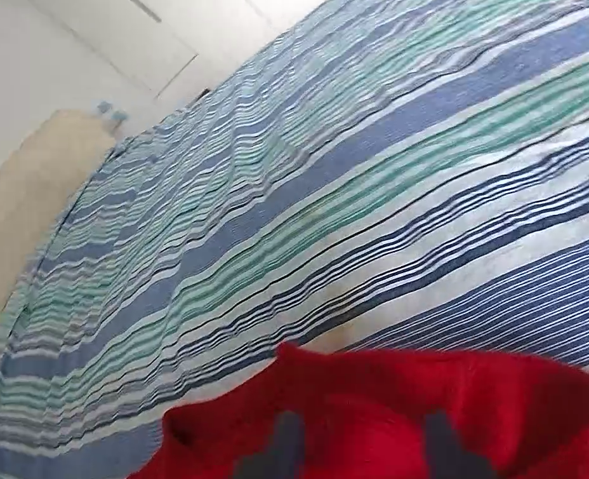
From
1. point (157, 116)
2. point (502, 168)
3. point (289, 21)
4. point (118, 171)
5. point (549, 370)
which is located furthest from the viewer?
point (157, 116)

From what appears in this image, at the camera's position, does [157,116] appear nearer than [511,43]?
No

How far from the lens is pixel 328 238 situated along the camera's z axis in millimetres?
263

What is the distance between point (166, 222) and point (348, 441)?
22.29 inches

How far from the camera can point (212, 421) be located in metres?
0.22

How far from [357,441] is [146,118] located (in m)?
2.20

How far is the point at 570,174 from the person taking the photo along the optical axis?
154 mm

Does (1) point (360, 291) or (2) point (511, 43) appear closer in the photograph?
(1) point (360, 291)

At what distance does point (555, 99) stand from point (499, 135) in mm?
46

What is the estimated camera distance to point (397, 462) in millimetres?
127

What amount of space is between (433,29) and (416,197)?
297 mm

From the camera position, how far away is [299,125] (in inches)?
18.41

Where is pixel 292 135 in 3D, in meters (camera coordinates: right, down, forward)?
(-0.006, -0.126, 0.462)

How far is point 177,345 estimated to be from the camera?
34.0cm

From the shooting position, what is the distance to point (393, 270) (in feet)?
0.66

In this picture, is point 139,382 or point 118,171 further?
point 118,171

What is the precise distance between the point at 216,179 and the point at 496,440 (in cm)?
53.5

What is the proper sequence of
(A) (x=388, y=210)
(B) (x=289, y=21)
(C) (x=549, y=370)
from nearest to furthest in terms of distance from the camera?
(C) (x=549, y=370) → (A) (x=388, y=210) → (B) (x=289, y=21)

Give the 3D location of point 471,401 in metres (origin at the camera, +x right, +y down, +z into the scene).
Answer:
(0.066, 0.059, 0.125)

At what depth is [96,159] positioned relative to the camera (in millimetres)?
1373

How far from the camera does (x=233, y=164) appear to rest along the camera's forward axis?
0.56 metres

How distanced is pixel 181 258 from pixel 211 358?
8.30 inches

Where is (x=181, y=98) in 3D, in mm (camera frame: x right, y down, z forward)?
(-659, -818, 2072)
